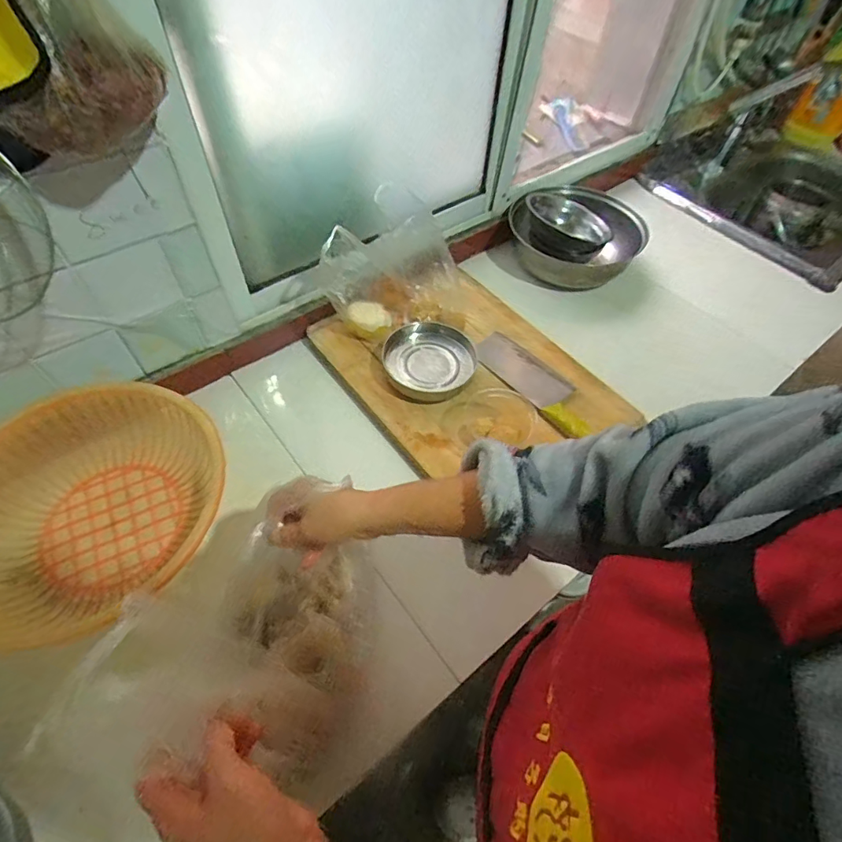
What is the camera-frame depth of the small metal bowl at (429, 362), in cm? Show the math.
Edge pixels: (381, 362), (477, 362)
Actual size parallel to the image plane ≈ 15.7 cm
Apparent size = 477 − 381 = 96 px
Focal length ≈ 480 px
Depth = focal length × actual size / apparent size = 480 × 15.7 / 96 = 78.5 cm
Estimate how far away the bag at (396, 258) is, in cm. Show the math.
Edge pixels: (380, 184), (380, 343)
Actual size parallel to the image plane ≈ 25.7 cm
Apparent size = 343 − 184 = 159 px
Depth = focal length × actual size / apparent size = 480 × 25.7 / 159 = 77.6 cm
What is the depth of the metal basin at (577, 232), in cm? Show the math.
Edge pixels: (512, 238), (649, 238)
Actual size parallel to the image plane ≈ 28.7 cm
Apparent size = 649 − 512 = 137 px
Depth = focal length × actual size / apparent size = 480 × 28.7 / 137 = 100.6 cm
